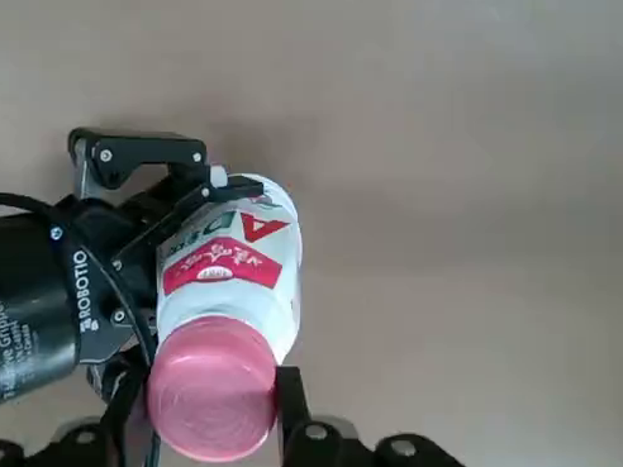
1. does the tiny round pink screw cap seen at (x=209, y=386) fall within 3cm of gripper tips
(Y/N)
Y
